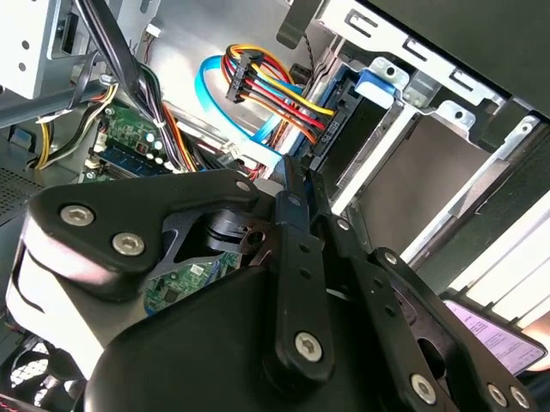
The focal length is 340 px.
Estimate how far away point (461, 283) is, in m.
0.377
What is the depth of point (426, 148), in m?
0.245
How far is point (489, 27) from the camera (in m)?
0.118
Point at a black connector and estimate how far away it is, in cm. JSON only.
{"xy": [249, 57], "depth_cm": 15.2}
